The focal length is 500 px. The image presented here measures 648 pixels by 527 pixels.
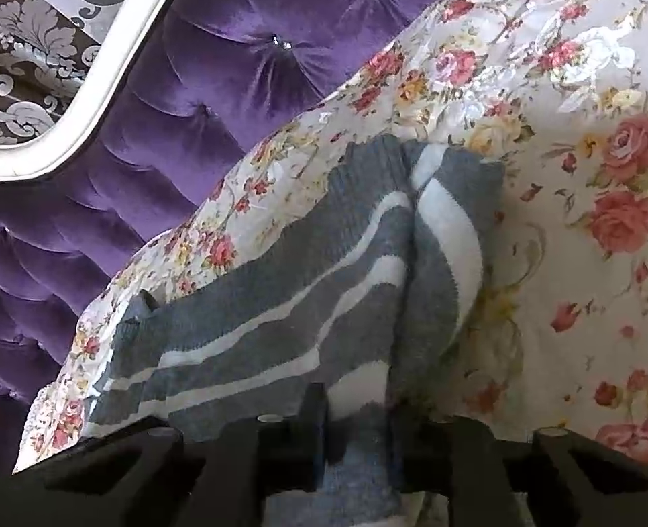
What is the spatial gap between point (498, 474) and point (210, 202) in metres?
0.378

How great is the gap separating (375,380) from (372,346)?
11 mm

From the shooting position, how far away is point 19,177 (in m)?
0.552

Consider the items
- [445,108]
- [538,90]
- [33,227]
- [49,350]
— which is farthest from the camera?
[49,350]

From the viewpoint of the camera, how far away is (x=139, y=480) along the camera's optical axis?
70 millimetres

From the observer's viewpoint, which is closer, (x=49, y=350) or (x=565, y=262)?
(x=565, y=262)

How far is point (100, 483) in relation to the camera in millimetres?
73

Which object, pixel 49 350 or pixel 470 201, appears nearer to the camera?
pixel 470 201

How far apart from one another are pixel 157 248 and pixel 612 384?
1.495 ft

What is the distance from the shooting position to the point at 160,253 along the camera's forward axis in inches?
18.60

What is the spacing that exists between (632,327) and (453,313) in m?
0.053

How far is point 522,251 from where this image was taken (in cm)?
15.9

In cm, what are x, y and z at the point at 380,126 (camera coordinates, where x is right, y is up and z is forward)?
(3.1, 7.8, 27.6)

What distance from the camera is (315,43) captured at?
0.351 metres

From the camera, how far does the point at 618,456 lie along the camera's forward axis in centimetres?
7.1

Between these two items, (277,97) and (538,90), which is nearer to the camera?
(538,90)

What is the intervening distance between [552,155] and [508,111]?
0.041 meters

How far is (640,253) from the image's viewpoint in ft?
0.412

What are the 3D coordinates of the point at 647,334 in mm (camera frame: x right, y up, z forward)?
(86, -19, 113)

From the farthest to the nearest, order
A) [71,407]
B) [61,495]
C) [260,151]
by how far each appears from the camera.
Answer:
[71,407]
[260,151]
[61,495]

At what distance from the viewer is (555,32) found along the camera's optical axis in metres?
0.205

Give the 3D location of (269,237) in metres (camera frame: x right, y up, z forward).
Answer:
(-0.034, 0.016, 0.309)

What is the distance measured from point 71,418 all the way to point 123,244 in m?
0.218
